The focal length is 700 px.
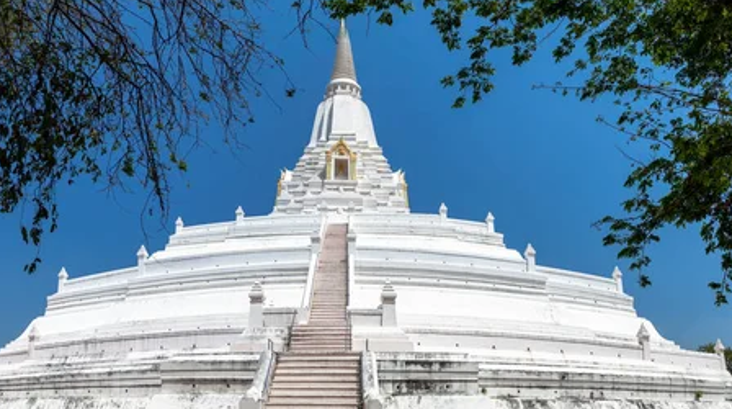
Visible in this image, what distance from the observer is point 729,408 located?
79.0 ft

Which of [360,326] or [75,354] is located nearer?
[360,326]

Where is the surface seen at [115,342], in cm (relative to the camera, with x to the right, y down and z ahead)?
(-937, 515, 2600)

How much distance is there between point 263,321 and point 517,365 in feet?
26.6

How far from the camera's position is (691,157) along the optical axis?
1052 cm

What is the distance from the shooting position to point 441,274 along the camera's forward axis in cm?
2913

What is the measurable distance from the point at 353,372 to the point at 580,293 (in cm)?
1935

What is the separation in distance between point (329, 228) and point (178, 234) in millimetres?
8514

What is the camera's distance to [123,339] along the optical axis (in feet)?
84.6

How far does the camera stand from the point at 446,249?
31.0m

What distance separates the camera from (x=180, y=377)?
17795 millimetres

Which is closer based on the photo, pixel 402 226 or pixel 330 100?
pixel 402 226

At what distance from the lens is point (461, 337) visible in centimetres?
2527

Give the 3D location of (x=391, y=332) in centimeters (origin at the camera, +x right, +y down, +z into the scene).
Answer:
(74, 377, 2073)

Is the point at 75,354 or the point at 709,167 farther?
the point at 75,354

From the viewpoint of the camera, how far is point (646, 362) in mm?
27782

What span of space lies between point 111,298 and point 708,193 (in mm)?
27950

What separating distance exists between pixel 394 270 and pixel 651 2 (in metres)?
20.5

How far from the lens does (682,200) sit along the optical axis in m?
11.0

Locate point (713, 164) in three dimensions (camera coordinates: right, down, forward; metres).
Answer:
(4.98, -0.58, 10.14)

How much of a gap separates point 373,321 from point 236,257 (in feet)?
35.7

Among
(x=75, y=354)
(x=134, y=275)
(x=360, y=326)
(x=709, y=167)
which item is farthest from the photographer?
(x=134, y=275)

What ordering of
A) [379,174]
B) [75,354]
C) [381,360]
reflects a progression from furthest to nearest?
[379,174]
[75,354]
[381,360]
